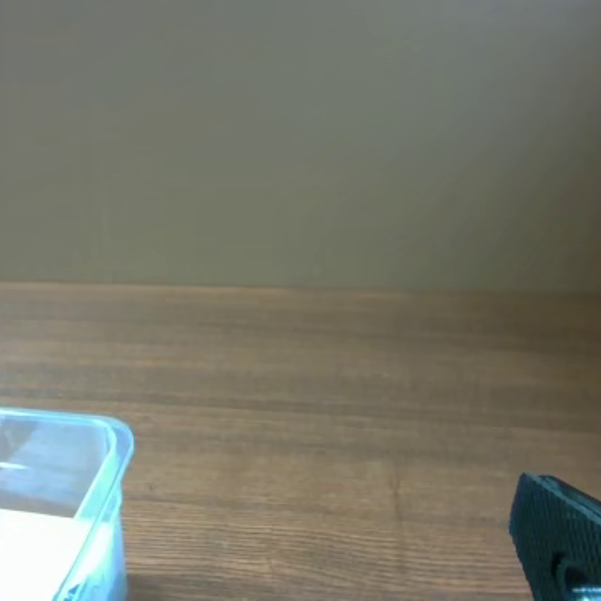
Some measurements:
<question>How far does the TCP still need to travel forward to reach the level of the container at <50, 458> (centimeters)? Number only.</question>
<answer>13.7</answer>
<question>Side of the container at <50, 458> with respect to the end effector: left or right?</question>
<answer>left</answer>
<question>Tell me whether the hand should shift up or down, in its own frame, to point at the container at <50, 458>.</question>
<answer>down</answer>
